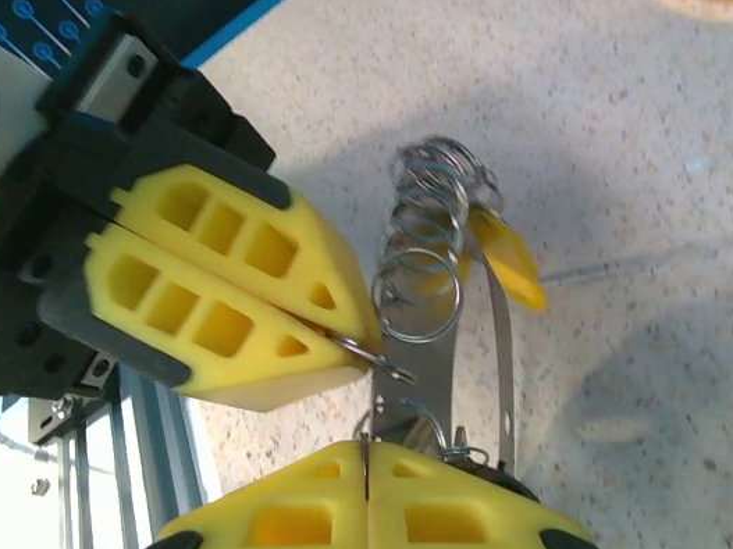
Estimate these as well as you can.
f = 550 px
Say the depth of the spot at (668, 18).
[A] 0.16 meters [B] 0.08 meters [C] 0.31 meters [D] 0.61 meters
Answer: [C]
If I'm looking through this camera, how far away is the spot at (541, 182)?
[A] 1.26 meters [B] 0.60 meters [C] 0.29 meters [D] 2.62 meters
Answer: [C]
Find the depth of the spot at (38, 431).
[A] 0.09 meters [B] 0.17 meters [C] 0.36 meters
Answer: [C]
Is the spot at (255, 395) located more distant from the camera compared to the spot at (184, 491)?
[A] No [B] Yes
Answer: [A]
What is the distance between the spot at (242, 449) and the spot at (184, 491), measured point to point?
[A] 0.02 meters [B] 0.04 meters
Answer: [B]
